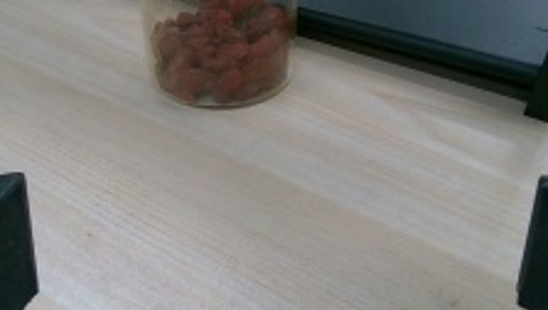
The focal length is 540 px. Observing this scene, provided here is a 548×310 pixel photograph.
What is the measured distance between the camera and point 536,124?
0.22 meters

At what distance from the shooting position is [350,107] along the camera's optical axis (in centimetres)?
22.5

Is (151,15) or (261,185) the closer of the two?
(261,185)

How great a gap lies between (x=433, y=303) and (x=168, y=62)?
5.24 inches

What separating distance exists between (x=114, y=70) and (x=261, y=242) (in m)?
0.12

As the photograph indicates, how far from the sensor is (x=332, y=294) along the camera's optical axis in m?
0.15

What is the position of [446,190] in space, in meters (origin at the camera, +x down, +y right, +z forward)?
(0.012, 0.058, 0.189)

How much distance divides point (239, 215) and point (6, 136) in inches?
4.03

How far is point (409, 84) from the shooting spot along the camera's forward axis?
24.0cm

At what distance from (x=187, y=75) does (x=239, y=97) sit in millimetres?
23

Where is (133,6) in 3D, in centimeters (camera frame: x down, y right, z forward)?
(-8.4, -8.0, 29.7)

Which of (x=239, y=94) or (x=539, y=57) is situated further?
(x=539, y=57)

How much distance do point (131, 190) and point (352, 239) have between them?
0.08 m

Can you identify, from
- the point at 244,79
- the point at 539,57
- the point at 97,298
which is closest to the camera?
the point at 97,298

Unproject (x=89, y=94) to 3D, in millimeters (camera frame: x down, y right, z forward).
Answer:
(-26, -81, 227)

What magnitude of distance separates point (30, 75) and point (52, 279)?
0.406 feet

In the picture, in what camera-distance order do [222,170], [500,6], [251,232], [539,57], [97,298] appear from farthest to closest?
[500,6] > [539,57] > [222,170] > [251,232] > [97,298]

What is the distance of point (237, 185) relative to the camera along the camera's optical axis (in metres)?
0.19

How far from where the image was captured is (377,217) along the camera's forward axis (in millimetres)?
177

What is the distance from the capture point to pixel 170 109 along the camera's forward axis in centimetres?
22.1

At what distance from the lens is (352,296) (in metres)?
0.15

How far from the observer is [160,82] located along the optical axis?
0.23 metres

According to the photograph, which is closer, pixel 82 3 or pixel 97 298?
pixel 97 298
